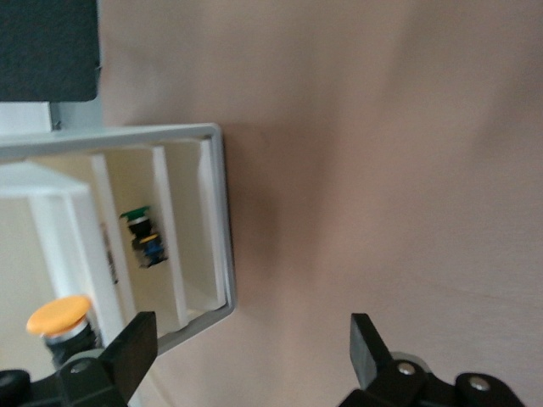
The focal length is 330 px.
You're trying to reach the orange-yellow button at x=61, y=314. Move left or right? left
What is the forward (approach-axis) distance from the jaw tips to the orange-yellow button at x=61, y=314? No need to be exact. approximately 0.13 metres
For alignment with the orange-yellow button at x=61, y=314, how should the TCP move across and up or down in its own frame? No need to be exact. 0.18 metres to the left, 0.05 metres down
